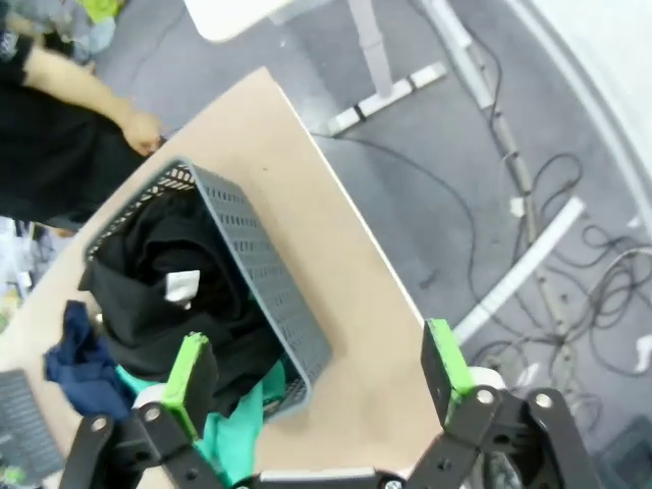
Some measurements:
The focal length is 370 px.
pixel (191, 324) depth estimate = 13.1 inches
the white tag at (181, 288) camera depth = 14.2 inches
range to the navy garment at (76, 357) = 20.6 inches
